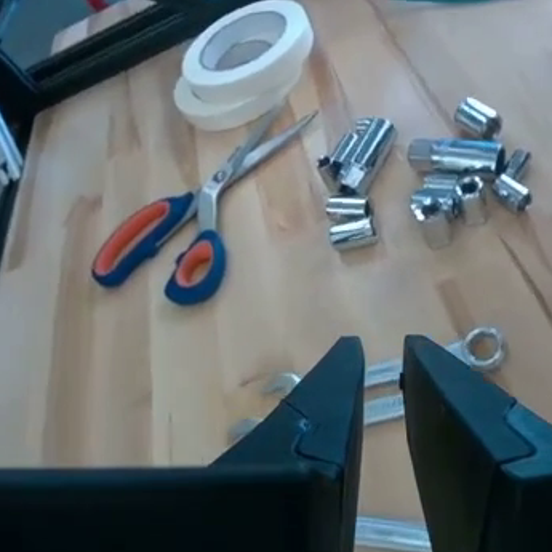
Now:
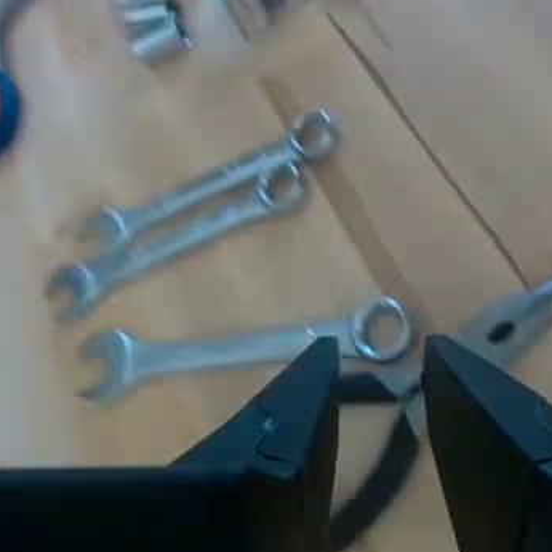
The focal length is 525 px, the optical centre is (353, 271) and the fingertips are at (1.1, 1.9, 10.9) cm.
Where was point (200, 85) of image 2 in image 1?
[383, 277]
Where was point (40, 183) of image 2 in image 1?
[232, 335]
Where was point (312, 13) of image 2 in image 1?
[488, 234]
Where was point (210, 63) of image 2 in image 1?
[394, 258]
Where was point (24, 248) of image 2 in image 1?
[211, 390]
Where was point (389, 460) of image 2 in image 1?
out of view
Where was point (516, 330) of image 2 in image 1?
out of view
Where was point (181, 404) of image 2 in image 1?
out of view
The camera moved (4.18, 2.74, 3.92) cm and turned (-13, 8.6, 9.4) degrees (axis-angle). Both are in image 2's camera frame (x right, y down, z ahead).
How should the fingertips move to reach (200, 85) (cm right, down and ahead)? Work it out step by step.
Same point in image 1: (383, 277)
Lens distortion: small
With the camera's turn undone = (383, 277) rotated by (13, -8.6, -9.4) degrees = (294, 158)
Disparity in x = 294 - 200 = 94 px
Pixels from centre = 294 - 353 = -59 px
Depth = (focal length · move right - pixels from centre · move ahead) / disparity = (525 · 4.18 - (-59) · 3.92) / 94 = (2194.5 - (-231.28)) / 94 = 2425.78 / 94 = 25.8 cm
Right of the camera = (x - centre x) · depth / focal length = (200 - 353) · 25.8 / 525 = -7.5 cm
Down from the camera = (y - centre y) · depth / focal length = (85 - 271) · 25.8 / 525 = -9.1 cm
Offset = (right, down, depth) - fingertips = (-7.5, -9.1, 25.8) - (1.1, 1.9, 10.9) = (-8.6, -11.0, 14.9) cm
Is that point where the fingertips would close? no
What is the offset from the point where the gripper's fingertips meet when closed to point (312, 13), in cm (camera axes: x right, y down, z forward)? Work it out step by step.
Same point in image 1: (488, 234)
Lens distortion: small
With the camera's turn undone = (488, 234) rotated by (13, -8.6, -9.4) degrees = (393, 97)
Disparity in y = 97 - 13 = 84 px
Pixels from centre = 97 - 271 = -174 px
Depth = (focal length · move down - pixels from centre · move ahead) / disparity = (525 · 2.74 - (-174) · 3.92) / 84 = (1438.5 - (-682.08)) / 84 = 2120.58 / 84 = 25.2 cm
Right of the camera = (x - centre x) · depth / focal length = (312 - 353) · 25.2 / 525 = -2.0 cm
Down from the camera = (y - centre y) · depth / focal length = (13 - 271) · 25.2 / 525 = -12.4 cm
Offset = (right, down, depth) - fingertips = (-2.0, -12.4, 25.2) - (1.1, 1.9, 10.9) = (-3.1, -14.3, 14.3) cm
Is that point where the fingertips would close? no
